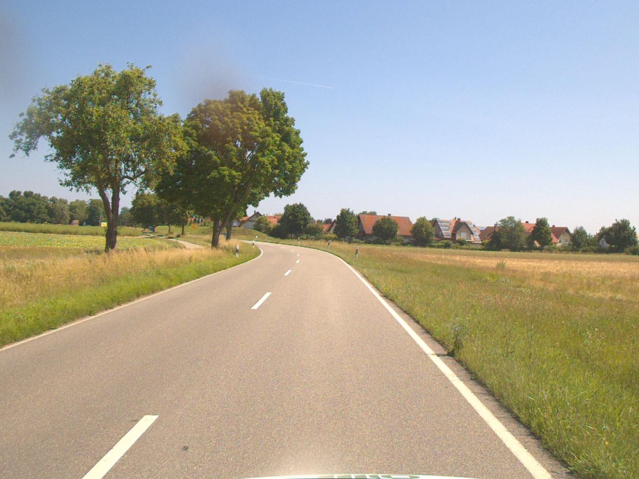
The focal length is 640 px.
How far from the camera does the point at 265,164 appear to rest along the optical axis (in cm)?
4577

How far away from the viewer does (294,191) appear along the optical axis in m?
53.7

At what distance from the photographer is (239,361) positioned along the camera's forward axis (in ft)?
25.9

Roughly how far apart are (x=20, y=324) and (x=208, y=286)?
32.4 feet

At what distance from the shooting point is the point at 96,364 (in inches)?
307

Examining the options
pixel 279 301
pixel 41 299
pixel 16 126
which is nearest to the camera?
pixel 41 299

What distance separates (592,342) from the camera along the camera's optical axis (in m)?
8.29

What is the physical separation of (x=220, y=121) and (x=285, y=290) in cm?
3211

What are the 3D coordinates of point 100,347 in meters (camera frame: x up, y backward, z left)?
(-1.43, -9.03, 3.04)

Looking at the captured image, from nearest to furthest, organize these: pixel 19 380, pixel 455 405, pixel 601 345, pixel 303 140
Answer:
pixel 455 405, pixel 19 380, pixel 601 345, pixel 303 140

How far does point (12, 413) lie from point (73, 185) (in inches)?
770

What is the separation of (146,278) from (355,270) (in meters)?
12.1

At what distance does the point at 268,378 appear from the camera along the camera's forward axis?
695 cm

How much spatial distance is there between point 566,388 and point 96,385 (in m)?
4.51

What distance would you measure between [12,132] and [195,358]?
19680 mm

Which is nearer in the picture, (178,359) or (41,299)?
(178,359)

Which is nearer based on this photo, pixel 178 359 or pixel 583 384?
pixel 583 384

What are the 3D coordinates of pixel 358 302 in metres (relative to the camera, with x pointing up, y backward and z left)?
(-1.40, -14.90, -0.89)

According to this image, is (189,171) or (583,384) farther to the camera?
(189,171)

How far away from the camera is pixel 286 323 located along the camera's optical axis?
11.4 metres

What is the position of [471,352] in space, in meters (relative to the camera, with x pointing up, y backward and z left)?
(-1.31, -7.77, -1.84)

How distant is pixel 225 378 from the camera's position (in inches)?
275

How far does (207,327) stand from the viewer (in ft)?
35.4
